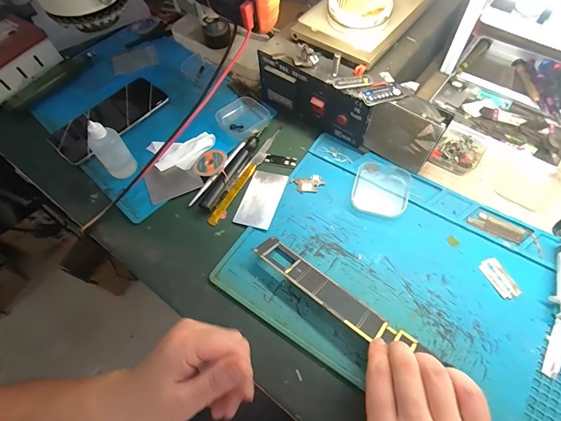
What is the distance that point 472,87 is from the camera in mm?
484

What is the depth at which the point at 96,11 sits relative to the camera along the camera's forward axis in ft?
1.097

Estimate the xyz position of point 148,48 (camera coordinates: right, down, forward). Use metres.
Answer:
(-0.231, -0.283, 0.568)

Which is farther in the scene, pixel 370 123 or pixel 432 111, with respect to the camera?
pixel 370 123

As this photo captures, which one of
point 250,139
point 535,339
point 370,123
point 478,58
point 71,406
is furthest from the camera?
point 478,58

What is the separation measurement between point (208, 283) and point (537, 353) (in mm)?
326

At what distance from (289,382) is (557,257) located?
0.985ft

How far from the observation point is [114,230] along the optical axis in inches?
15.65

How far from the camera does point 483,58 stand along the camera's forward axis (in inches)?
20.36

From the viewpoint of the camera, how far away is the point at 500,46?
1.693 ft

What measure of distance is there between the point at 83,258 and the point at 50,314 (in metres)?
0.227

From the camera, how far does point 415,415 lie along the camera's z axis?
0.721 ft

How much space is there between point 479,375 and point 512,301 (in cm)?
8.4

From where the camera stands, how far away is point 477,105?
454mm

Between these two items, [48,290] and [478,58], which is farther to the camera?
[48,290]

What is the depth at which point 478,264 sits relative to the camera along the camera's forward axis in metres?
0.347

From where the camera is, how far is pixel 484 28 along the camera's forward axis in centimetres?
51.4

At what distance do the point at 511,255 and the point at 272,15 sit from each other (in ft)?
1.173

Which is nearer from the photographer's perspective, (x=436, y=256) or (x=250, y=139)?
(x=436, y=256)

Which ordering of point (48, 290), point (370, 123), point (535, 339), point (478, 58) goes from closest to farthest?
point (535, 339) → point (370, 123) → point (478, 58) → point (48, 290)

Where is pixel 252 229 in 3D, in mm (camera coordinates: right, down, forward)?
(-33, 22, 382)

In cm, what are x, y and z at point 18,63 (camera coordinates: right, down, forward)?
(-39.1, -21.9, 48.6)

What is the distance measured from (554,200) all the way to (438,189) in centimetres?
12.7
